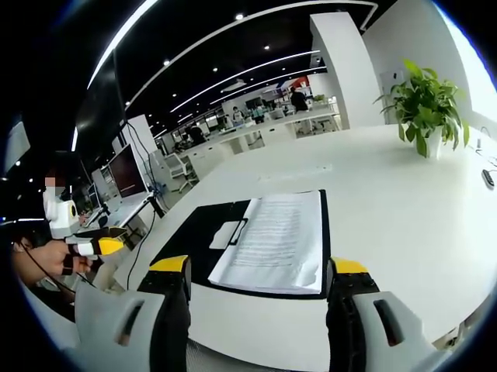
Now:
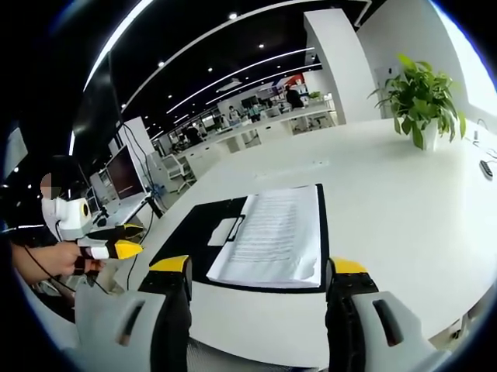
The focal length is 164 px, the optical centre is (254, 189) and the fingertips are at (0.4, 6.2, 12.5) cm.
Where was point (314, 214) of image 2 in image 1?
[317, 220]
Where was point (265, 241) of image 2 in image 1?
[268, 246]
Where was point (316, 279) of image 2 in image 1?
[317, 286]
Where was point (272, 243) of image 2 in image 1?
[275, 249]
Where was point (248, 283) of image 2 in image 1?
[250, 287]
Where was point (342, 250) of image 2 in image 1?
[343, 252]
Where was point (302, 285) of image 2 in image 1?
[303, 292]
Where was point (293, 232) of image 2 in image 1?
[296, 238]
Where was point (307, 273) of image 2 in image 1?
[308, 280]
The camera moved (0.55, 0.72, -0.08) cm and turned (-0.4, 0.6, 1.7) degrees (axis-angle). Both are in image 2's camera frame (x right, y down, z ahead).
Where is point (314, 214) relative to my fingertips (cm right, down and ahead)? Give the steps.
Same point in image 1: (317, 220)
Lens distortion: small
With the camera's turn undone = (317, 220) rotated by (0.4, -0.6, -1.7) degrees = (316, 217)
Parallax in y = 217 - 214 = 3 px, too small to triangulate
Estimated depth ≈ 34.5 cm
Right of the camera ≈ 13.3 cm
Down from the camera ≈ 5.5 cm
Offset = (right, down, depth) - fingertips = (13.3, 5.5, 34.5) - (0.4, 6.2, 12.5) = (12.9, -0.7, 22.0) cm
Would the fingertips close on that exact spot? no
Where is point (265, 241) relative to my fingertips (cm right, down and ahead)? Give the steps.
Same point in image 1: (268, 246)
Lens distortion: small
With the camera's turn undone = (268, 246) rotated by (0.4, -0.6, -1.7) degrees = (268, 244)
Parallax in x = 268 - 265 = 3 px, too small to triangulate
Estimated depth ≈ 32.6 cm
Right of the camera ≈ 2.3 cm
Down from the camera ≈ 10.7 cm
Offset = (right, down, depth) - fingertips = (2.3, 10.7, 32.6) - (0.4, 6.2, 12.5) = (1.9, 4.5, 20.1) cm
Would the fingertips close on that exact spot? no
